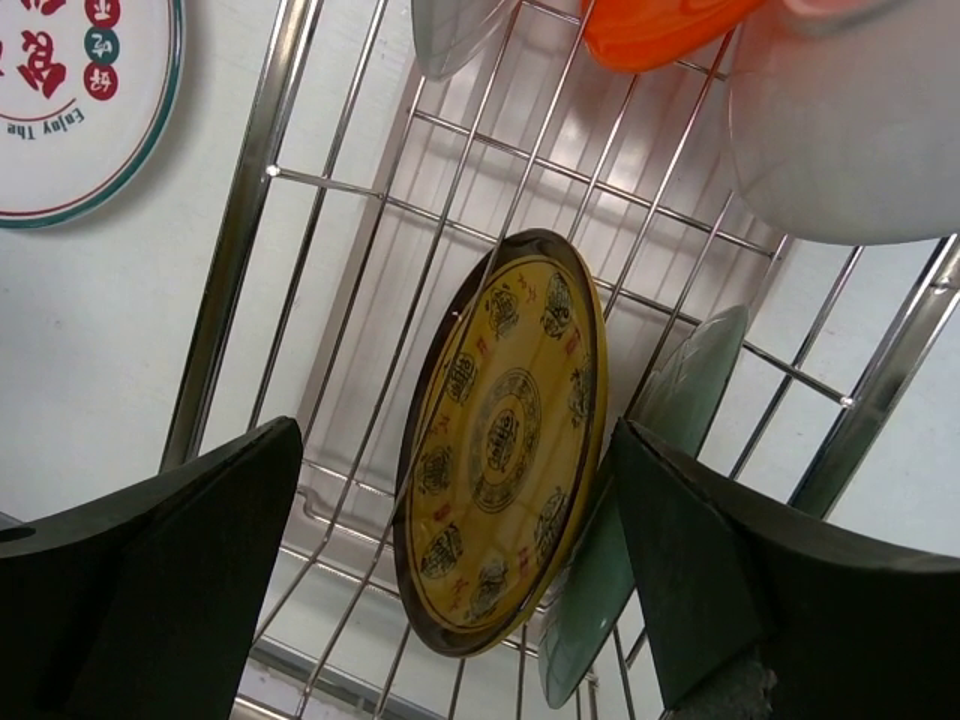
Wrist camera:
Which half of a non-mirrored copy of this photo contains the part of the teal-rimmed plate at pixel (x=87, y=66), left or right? left
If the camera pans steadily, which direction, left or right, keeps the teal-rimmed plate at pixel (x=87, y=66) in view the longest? left
